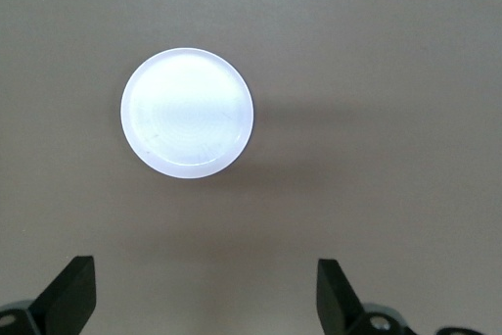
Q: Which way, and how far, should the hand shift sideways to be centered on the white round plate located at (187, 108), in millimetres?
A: Left by 52 millimetres.
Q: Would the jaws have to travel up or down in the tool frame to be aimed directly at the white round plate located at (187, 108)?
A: Up.
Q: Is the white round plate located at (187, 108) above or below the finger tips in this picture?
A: Above.
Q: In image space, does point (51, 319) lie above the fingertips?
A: No.
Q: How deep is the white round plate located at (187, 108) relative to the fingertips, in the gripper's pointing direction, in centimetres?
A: Roughly 38.3 centimetres.
